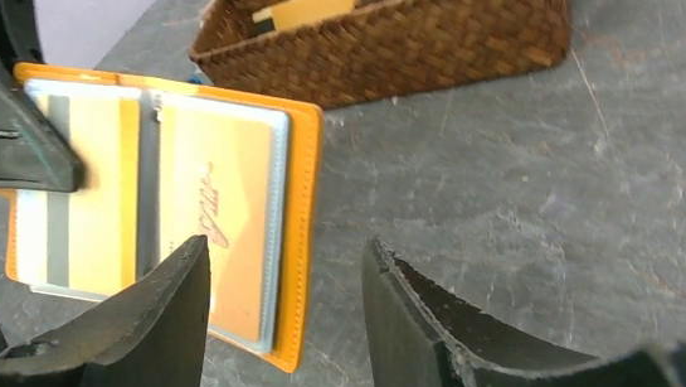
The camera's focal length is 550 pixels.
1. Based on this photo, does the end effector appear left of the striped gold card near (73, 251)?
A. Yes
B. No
B.
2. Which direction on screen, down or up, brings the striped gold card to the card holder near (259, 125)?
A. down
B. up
B.
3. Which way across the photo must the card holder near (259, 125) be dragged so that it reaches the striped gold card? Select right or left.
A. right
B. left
B.
